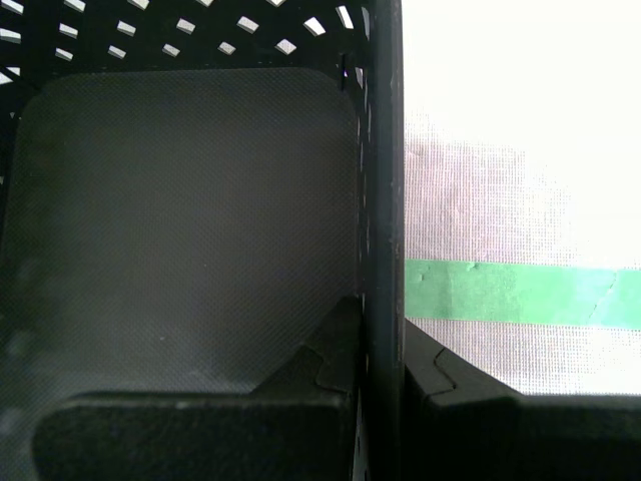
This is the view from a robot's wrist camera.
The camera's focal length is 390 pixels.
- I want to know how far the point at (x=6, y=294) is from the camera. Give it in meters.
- Looks like 0.134 meters.
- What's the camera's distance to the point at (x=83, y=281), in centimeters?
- About 13.3 centimeters.
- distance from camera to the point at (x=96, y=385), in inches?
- It's about 5.1 inches away.
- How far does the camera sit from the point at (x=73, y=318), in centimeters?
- 13.2 centimeters from the camera.
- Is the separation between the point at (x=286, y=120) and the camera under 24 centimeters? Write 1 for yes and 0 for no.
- 1
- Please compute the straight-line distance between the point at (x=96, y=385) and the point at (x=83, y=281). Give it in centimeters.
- About 3.6 centimeters, straight-line.
